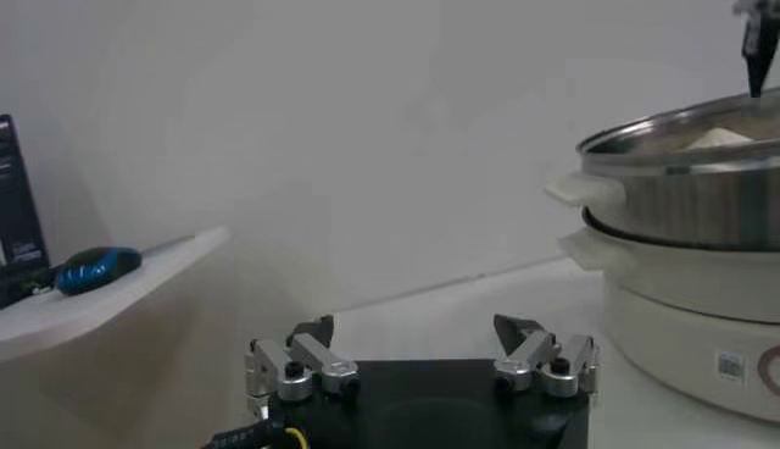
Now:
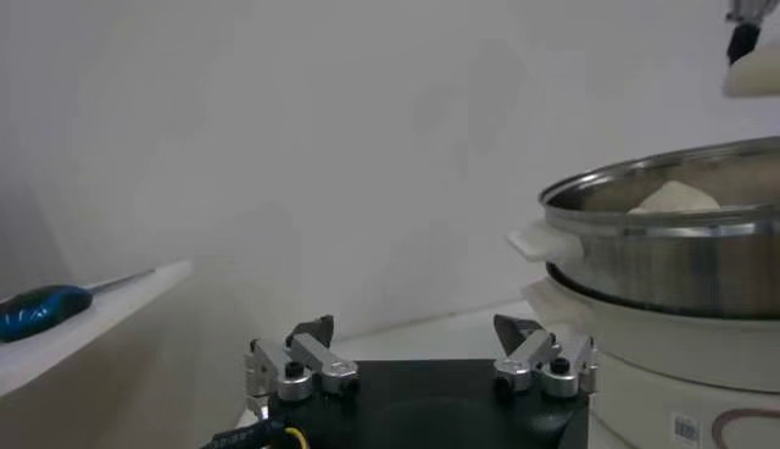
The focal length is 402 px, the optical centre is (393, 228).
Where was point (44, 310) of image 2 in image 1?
[102, 267]
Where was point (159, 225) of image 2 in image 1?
[195, 193]
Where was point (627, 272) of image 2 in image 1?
[670, 212]
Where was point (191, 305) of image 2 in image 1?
[229, 271]
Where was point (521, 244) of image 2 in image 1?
[558, 192]
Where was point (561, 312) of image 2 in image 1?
[599, 260]
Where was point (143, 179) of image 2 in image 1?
[179, 149]
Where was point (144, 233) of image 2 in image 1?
[182, 202]
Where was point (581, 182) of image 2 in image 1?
[622, 133]
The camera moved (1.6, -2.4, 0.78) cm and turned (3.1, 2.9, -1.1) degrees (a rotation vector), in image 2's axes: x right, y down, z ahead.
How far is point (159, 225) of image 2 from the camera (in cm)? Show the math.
In image 1: (195, 193)
Lens distortion: small
With the camera's turn undone = (195, 193) rotated by (-3.1, -2.9, 1.1) degrees = (170, 210)
Shift in y = 210 - 225 = -15 px
Pixels from centre = 210 - 228 = -18 px
Depth = (focal length × move down - pixels from centre × move ahead) / shift = (402 × (-2.4) - (-18) × 0.78) / (-15) = (-964.8 - (-14.04)) / (-15) = -950.76 / (-15) = 63.4 cm
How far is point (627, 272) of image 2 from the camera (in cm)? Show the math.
In image 1: (670, 212)
Lens distortion: small
With the camera's turn undone = (670, 212) rotated by (-3.1, -2.9, 1.1) degrees = (641, 239)
Shift in y = 239 - 272 = -33 px
Pixels from centre = 239 - 228 = 11 px
Depth = (focal length × move down - pixels from centre × move ahead) / shift = (402 × (-2.4) - 11 × 0.78) / (-33) = (-964.8 - 8.58) / (-33) = -973.38 / (-33) = 29.5 cm
